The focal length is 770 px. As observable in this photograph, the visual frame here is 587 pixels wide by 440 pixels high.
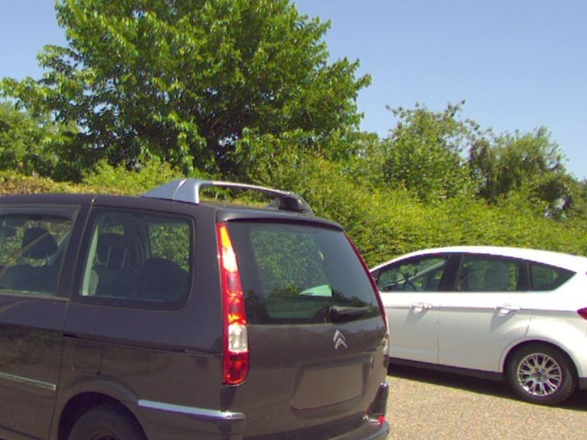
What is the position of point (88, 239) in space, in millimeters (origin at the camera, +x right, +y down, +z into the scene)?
(-1118, 100, 4097)

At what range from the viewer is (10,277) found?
4676mm

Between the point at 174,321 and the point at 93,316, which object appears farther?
the point at 93,316

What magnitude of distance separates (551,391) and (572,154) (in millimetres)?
23223

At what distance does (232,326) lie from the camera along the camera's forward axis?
3.40 m

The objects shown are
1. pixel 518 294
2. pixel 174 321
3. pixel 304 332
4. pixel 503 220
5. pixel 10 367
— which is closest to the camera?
pixel 174 321

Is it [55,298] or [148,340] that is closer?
[148,340]

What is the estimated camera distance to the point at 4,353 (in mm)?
4200

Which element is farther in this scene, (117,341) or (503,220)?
(503,220)

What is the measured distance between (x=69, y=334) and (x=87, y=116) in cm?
1879

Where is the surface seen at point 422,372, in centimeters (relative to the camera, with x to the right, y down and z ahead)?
(154, 183, 1001)

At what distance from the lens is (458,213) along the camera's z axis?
19.4 meters

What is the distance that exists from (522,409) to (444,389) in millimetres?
972

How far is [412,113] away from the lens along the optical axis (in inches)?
1433

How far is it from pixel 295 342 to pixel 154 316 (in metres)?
0.68

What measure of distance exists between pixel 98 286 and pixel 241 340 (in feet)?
3.04

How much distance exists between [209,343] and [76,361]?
869 millimetres

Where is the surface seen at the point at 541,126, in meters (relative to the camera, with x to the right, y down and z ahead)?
(8.44, -3.10, 30.20)

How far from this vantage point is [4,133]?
1416 inches

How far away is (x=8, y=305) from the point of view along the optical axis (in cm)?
426

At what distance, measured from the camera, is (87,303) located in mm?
3886

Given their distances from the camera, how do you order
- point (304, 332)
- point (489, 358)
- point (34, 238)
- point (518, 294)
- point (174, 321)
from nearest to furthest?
point (174, 321) < point (304, 332) < point (34, 238) < point (489, 358) < point (518, 294)

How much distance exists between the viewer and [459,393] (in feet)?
29.2
